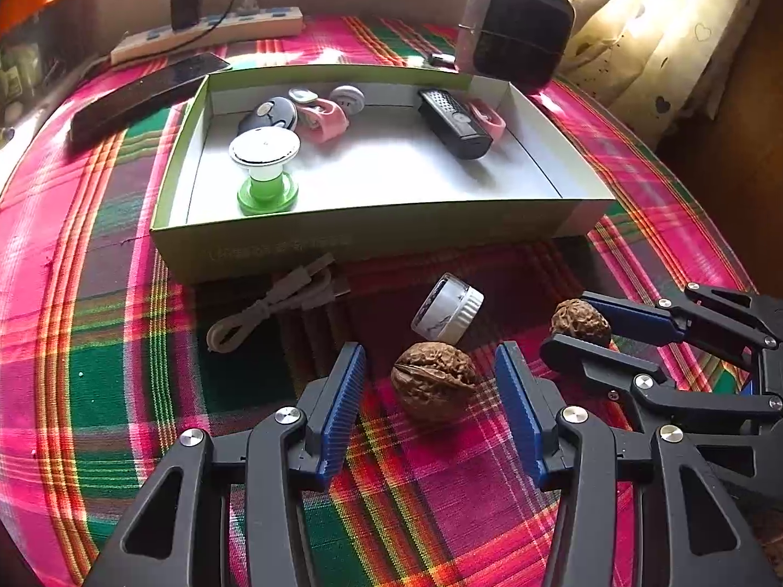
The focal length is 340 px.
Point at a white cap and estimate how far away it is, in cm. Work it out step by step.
Pixel: (446, 307)
Edges: (426, 299), (469, 326)
Span in the image = √((469 - 426)² + (326 - 299)²) = 51 px
True span ≈ 1.9 cm
Distance = focal length · true span / span in the image = 340 · 1.9 / 51 = 12.7 cm
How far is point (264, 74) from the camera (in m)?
0.182
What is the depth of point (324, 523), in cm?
8.6
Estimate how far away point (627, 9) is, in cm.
43.7
